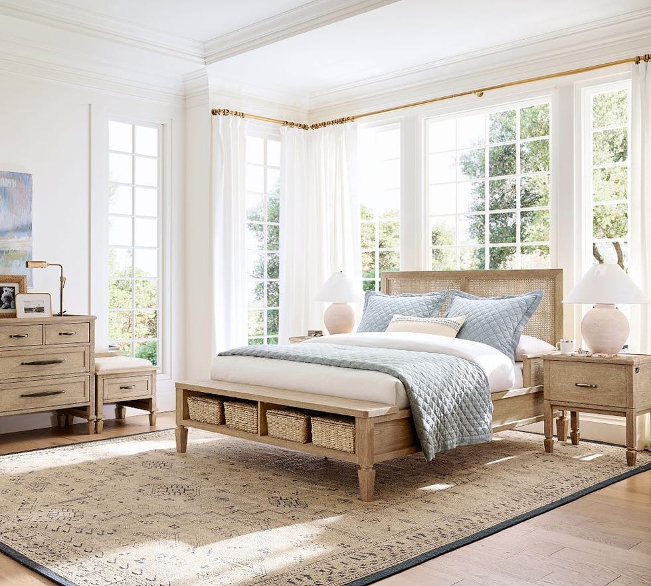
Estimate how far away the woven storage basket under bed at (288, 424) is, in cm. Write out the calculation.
Edge pixels: (267, 425), (310, 425)
Physical size ≈ 22.2 cm
Size in the image = 310 - 267 = 43 px
Focal length ≈ 740 px
Depth = focal length × physical size / size in the image = 740 × 22.2 / 43 = 382.0 cm
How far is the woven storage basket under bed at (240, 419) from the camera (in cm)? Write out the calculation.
Edge pixels: (224, 417), (257, 417)
Physical size ≈ 18.4 cm
Size in the image = 257 - 224 = 33 px
Depth = focal length × physical size / size in the image = 740 × 18.4 / 33 = 412.6 cm
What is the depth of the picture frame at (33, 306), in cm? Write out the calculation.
Edge pixels: (15, 305), (51, 305)
Physical size ≈ 24.4 cm
Size in the image = 51 - 15 = 36 px
Depth = focal length × physical size / size in the image = 740 × 24.4 / 36 = 501.6 cm
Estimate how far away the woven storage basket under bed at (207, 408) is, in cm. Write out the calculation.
Edge pixels: (188, 410), (223, 410)
Physical size ≈ 20.7 cm
Size in the image = 223 - 188 = 35 px
Depth = focal length × physical size / size in the image = 740 × 20.7 / 35 = 437.7 cm
